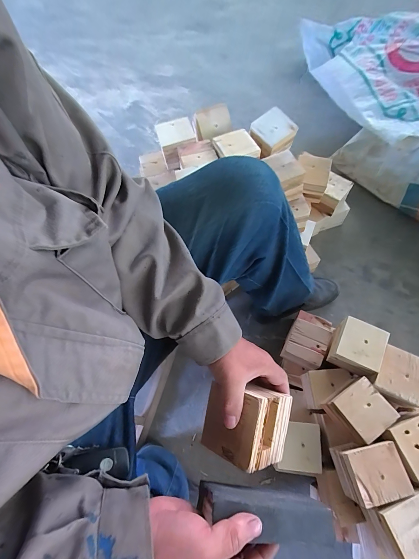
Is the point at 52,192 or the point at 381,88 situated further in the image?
the point at 381,88

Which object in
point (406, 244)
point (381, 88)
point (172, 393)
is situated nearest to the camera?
point (172, 393)

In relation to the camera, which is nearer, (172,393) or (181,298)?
(181,298)

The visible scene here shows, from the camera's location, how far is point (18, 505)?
23.4cm

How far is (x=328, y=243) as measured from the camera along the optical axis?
3.191ft

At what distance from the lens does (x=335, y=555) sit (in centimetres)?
52.6

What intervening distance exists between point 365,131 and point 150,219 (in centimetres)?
116.5

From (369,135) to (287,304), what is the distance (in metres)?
0.870

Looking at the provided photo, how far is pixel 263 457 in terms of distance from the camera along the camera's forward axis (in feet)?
1.036

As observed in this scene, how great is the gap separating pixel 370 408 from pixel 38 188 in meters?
0.611

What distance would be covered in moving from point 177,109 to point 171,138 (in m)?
0.821

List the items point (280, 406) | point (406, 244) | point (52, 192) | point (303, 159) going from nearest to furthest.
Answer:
1. point (52, 192)
2. point (280, 406)
3. point (303, 159)
4. point (406, 244)

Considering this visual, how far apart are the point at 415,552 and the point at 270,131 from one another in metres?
0.942

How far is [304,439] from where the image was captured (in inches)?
20.72

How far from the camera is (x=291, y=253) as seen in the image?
565 mm

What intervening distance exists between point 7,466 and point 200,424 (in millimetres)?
581

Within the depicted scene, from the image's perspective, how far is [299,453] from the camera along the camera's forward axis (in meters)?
0.514

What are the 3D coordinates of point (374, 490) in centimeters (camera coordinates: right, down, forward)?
(28.6, 37.0, 41.3)

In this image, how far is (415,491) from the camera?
41.0 cm

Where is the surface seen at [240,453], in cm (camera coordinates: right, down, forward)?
(3.9, 21.9, 30.6)

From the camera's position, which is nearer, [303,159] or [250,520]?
[250,520]

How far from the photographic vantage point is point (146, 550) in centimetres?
21.6

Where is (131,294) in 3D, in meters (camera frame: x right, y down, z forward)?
(-0.100, 0.023, 0.345)
